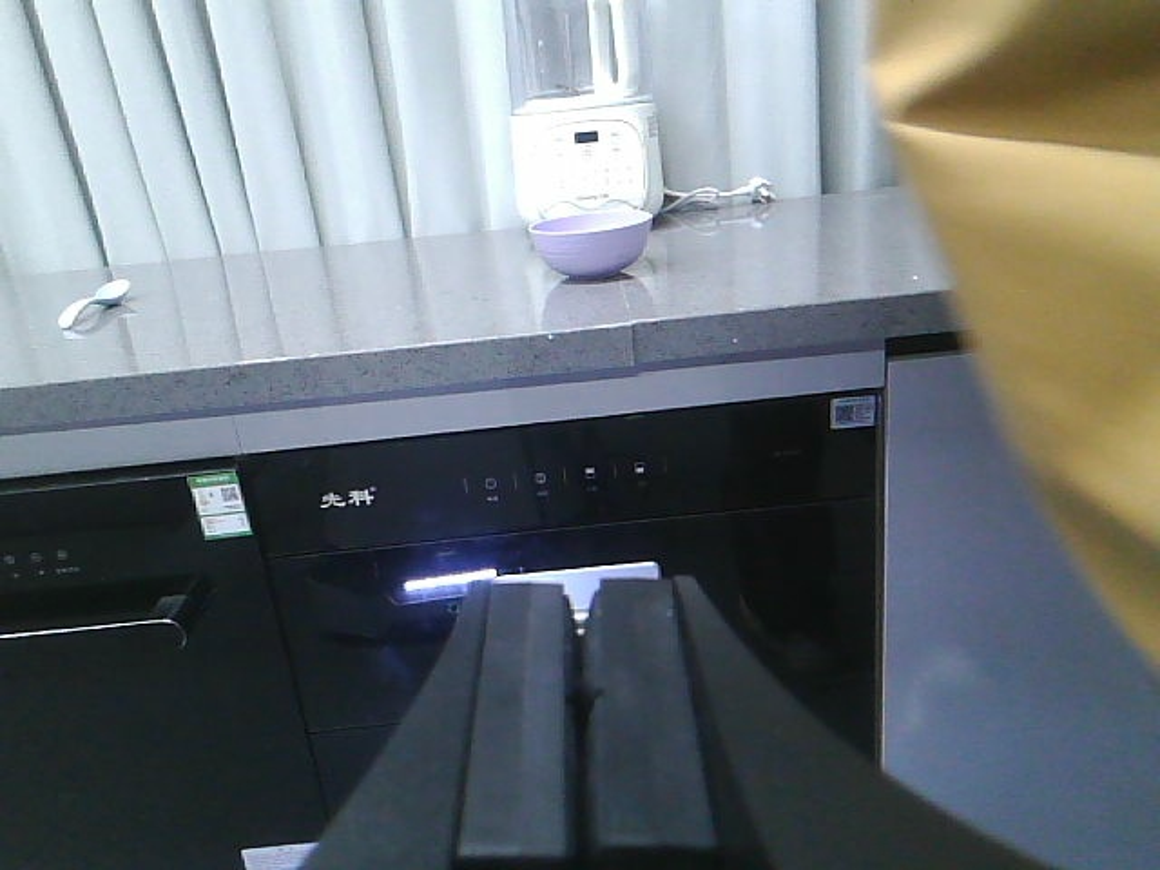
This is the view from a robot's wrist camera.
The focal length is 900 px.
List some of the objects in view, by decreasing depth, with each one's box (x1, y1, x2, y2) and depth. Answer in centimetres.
1. white blender: [504, 0, 663, 223], 116.8 cm
2. white spoon: [58, 279, 130, 330], 110.4 cm
3. purple bowl: [529, 208, 652, 279], 92.8 cm
4. black built-in oven: [0, 462, 324, 870], 92.4 cm
5. black built-in oven: [241, 392, 881, 812], 86.6 cm
6. yellow object: [872, 0, 1160, 662], 17.6 cm

